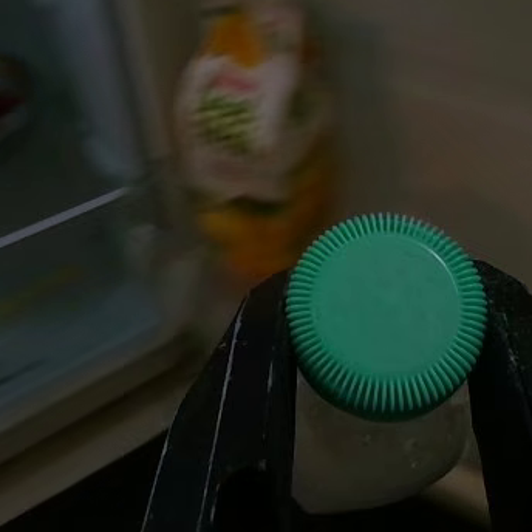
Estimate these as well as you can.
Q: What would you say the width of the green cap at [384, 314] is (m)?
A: 0.028 m
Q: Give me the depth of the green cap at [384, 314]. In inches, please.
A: 3.4 in
